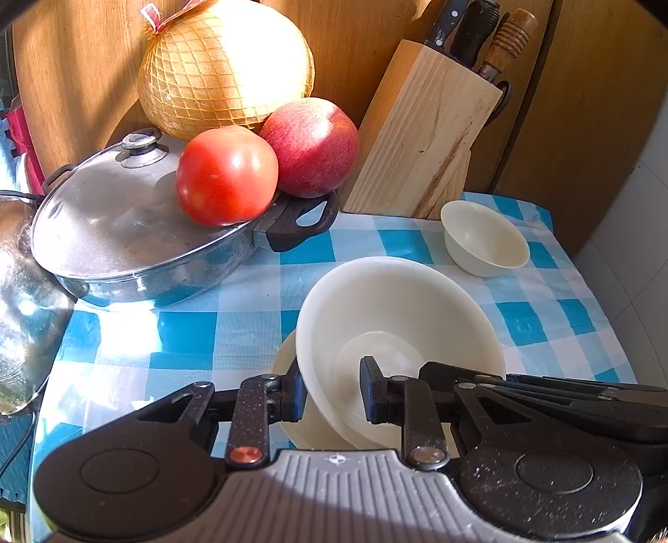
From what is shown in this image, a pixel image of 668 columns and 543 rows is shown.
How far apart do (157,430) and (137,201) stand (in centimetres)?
19.9

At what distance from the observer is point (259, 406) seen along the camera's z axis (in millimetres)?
81

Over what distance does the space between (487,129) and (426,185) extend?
0.507 feet

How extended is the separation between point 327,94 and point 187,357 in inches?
12.74

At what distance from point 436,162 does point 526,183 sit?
244 mm

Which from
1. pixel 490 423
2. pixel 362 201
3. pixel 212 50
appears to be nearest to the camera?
pixel 490 423

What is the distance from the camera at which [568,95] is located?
0.305 meters

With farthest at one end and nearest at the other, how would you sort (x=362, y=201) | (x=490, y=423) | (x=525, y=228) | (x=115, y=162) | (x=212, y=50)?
(x=525, y=228) → (x=362, y=201) → (x=115, y=162) → (x=212, y=50) → (x=490, y=423)

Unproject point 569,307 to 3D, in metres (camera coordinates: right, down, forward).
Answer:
(0.303, 0.022, 0.324)

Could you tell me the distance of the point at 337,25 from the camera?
0.826 ft

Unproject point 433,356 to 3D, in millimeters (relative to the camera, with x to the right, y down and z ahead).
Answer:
(59, 41, 182)

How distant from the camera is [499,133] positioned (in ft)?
1.230

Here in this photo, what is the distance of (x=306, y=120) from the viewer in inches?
7.91

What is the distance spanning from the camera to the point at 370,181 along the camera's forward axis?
34.2 cm

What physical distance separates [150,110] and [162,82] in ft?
0.127

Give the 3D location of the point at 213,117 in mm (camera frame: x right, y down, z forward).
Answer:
(-94, -132, 199)

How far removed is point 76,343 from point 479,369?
321mm

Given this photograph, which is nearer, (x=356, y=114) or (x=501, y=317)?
(x=501, y=317)

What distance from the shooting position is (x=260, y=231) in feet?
0.776

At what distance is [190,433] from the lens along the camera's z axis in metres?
0.065

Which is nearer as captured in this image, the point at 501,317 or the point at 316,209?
the point at 316,209

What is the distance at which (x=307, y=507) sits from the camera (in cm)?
4.6

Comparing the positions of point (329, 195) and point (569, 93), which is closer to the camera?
point (329, 195)
